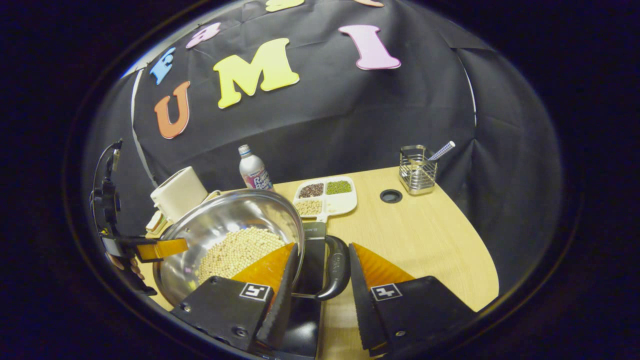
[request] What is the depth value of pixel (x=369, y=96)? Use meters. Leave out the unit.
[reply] 0.476
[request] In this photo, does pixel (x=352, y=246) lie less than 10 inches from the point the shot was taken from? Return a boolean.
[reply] true
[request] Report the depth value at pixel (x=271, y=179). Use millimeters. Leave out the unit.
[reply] 699
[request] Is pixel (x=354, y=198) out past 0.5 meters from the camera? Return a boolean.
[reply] false
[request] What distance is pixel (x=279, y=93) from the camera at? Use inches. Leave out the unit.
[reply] 19.6
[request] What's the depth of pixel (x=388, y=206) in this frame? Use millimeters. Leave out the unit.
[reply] 339
